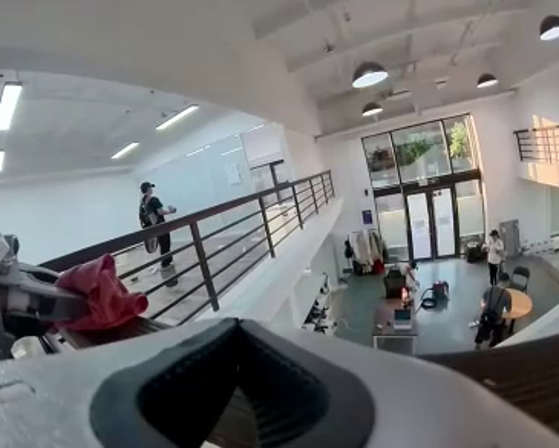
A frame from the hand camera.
Compare pixel (x=201, y=143) with the cloth near (x=103, y=289): which one is closer to the camera? -> The cloth near (x=103, y=289)
distance from camera to pixel (x=66, y=79)? -> 7.5 feet
Is the camera more than 5 feet away from pixel (x=251, y=269)? (Y/N) -> Y
Determine whether pixel (x=317, y=275) or pixel (x=452, y=172) is closer to the camera. -> Pixel (x=317, y=275)
Which of pixel (x=317, y=168) and pixel (x=437, y=338) is at the greater distance from the camera? -> Pixel (x=317, y=168)
